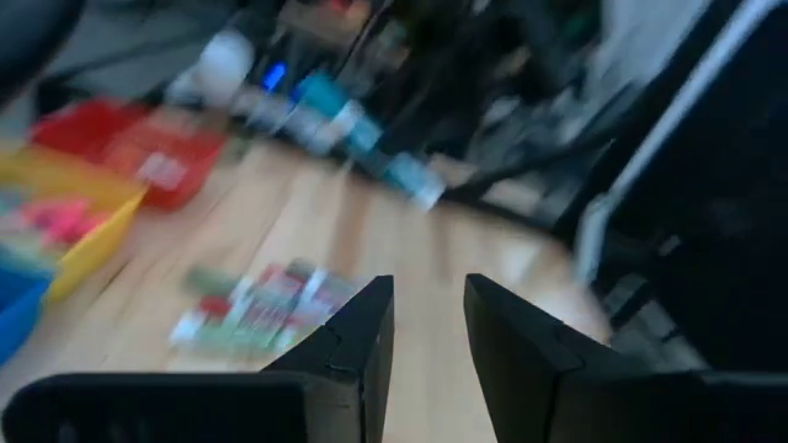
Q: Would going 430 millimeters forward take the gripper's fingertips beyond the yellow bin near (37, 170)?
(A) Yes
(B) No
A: (A)
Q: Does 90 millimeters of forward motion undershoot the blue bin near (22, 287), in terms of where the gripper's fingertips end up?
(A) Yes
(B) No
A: (A)
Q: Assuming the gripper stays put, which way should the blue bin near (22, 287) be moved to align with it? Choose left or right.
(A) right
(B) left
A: (A)
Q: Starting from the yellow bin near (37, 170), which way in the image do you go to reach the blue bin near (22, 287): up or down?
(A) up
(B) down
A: (B)
